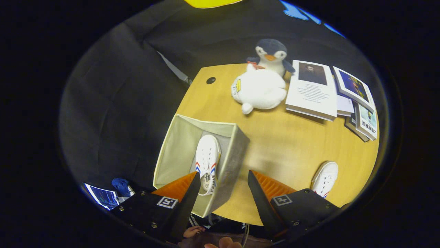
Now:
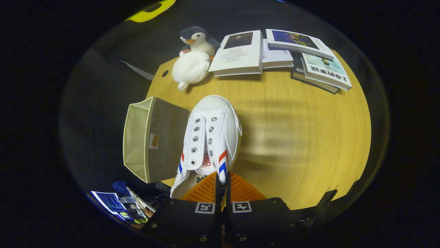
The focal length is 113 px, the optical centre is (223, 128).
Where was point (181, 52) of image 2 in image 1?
[250, 65]
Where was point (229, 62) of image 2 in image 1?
[310, 102]
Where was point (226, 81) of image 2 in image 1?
[293, 116]
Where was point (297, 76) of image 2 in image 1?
[349, 125]
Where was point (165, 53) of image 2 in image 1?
[213, 56]
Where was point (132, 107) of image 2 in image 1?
[177, 119]
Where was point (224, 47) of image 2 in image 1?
[299, 77]
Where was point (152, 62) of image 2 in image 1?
[193, 62]
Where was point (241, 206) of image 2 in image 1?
on the gripper
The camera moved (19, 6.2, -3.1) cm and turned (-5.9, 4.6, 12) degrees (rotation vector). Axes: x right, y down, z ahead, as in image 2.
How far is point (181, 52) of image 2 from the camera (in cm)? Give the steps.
Match in image 1: (250, 65)
Lens distortion: too large to triangulate
Estimated depth ≈ 35.2 cm
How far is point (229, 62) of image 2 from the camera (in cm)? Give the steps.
Match in image 1: (310, 102)
Lens distortion: too large to triangulate
Estimated depth ≈ 29.0 cm
